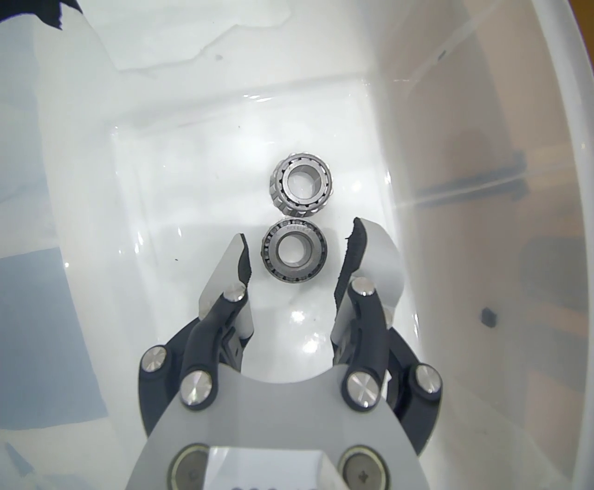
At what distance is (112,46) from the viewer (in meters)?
0.127

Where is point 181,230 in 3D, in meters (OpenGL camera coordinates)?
(-0.068, 0.004, -0.136)

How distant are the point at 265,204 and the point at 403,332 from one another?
5.05 inches

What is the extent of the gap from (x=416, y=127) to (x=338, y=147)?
46mm

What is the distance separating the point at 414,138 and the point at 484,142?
41 mm

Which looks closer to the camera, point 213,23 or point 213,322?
point 213,322

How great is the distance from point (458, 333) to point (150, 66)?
0.793 feet

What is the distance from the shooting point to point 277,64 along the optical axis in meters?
0.136

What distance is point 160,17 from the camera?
13.0 cm

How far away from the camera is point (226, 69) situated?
13.4 centimetres

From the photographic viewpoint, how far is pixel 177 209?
0.135 meters

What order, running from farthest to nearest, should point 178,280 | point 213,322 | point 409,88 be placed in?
1. point 178,280
2. point 409,88
3. point 213,322

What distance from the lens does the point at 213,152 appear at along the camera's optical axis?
13.6cm

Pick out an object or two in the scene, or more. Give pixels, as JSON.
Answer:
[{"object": "clear plastic bin", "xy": [464, 139]}]

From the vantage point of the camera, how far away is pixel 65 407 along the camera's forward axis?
131 mm

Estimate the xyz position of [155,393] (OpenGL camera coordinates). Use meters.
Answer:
(-0.039, -0.045, -0.061)

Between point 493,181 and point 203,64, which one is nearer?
point 493,181

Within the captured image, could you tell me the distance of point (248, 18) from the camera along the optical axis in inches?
5.31
